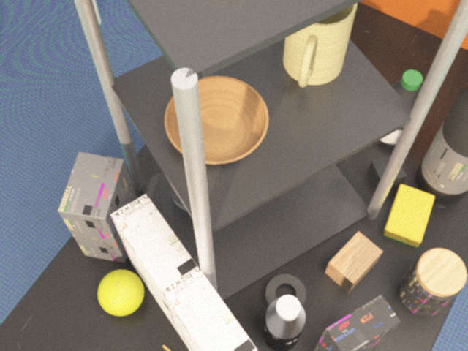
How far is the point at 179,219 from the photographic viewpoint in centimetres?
101.7

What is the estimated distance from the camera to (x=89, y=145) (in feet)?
6.140

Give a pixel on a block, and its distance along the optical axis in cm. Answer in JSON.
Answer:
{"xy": [353, 262], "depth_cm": 94.2}

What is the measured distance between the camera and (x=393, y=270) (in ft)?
3.232

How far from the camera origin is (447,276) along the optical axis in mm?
866

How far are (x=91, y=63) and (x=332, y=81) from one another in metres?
1.375

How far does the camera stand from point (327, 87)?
0.785 meters

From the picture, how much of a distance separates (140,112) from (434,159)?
1.541 ft

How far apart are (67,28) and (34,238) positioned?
745 millimetres

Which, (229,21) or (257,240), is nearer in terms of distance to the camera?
(229,21)

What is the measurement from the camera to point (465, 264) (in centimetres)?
98.9

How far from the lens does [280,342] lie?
86.3 cm

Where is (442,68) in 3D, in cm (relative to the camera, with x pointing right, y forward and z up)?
(22.2, 66.7, 11.4)

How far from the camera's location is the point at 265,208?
3.362 ft

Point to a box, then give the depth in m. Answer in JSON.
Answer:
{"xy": [96, 203], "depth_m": 0.848}

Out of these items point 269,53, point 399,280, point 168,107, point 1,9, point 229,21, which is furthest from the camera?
point 1,9

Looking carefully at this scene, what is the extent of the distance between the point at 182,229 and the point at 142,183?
0.339ft

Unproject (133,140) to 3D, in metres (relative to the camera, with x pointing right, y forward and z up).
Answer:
(-0.302, 1.879, 0.107)

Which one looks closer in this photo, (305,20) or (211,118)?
(305,20)
